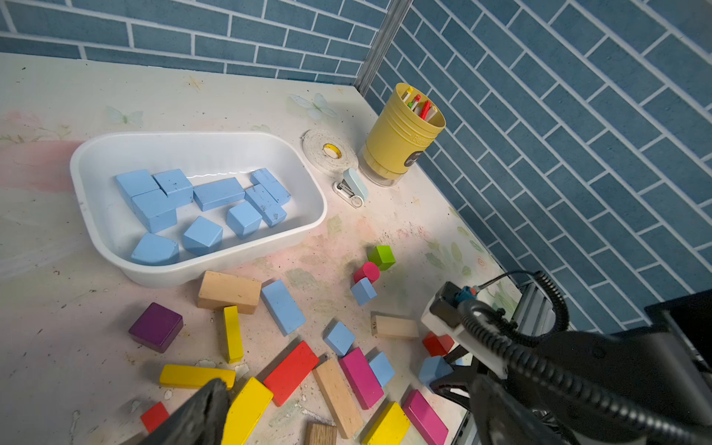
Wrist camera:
The sky-blue block seen at <280, 303> — depth, in m? Round it.
0.30 m.
How much length does the sky-blue block seen at <280, 303> have, in m? Round it.
0.06 m.
Compare the tape roll seen at <330, 153> with the purple cube seen at <157, 326>: which one is closer to the camera?
The purple cube.
